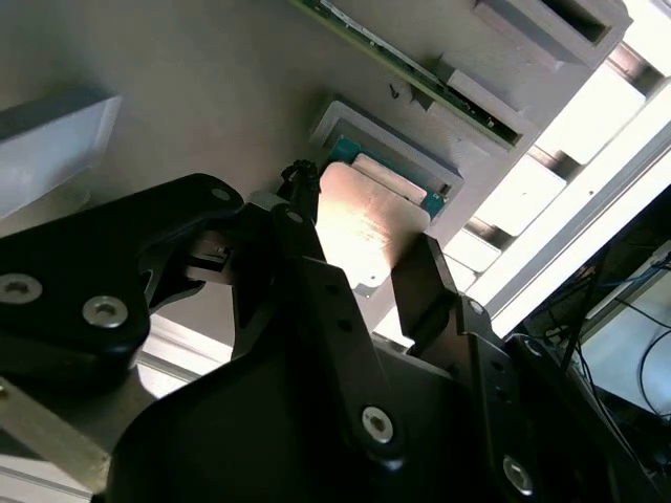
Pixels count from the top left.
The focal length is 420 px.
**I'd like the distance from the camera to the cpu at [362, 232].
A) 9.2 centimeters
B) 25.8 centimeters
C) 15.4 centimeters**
C

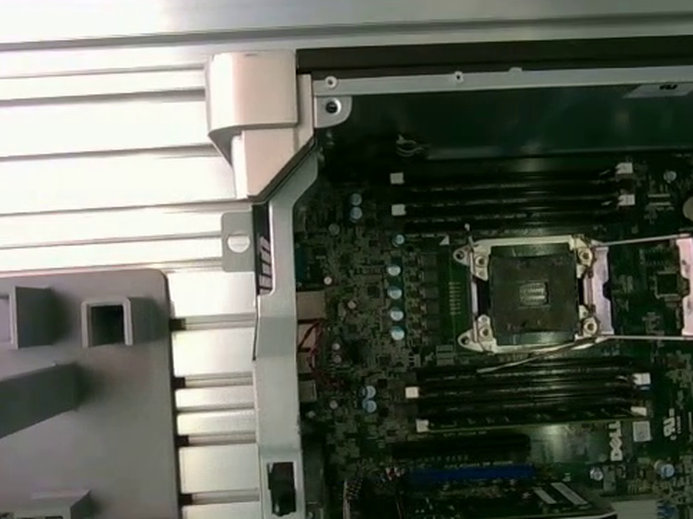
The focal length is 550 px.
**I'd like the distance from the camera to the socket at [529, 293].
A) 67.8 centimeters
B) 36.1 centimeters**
B

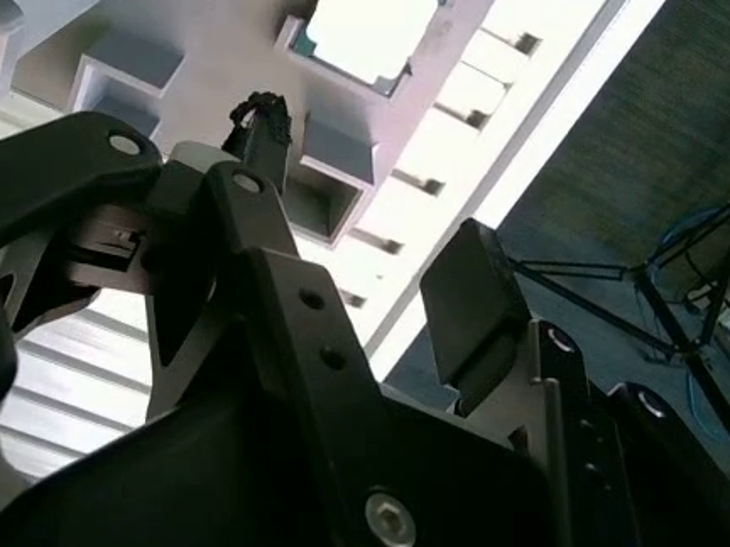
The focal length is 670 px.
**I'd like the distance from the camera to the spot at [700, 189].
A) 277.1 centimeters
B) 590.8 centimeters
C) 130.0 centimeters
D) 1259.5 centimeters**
C

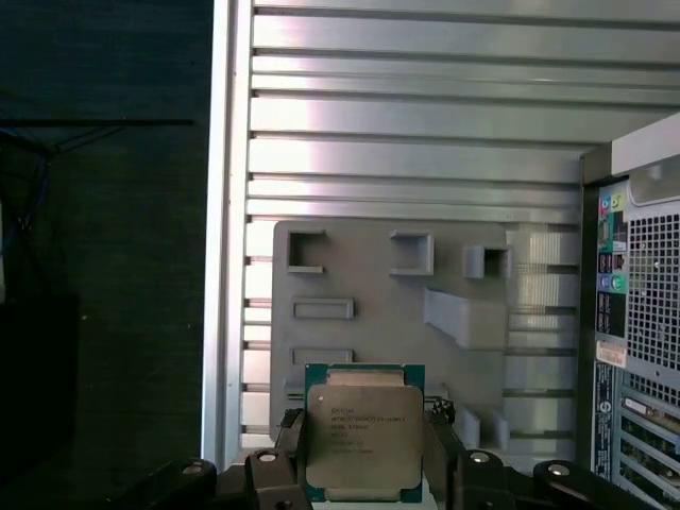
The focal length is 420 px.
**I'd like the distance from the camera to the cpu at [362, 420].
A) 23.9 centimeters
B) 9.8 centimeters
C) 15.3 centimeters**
C

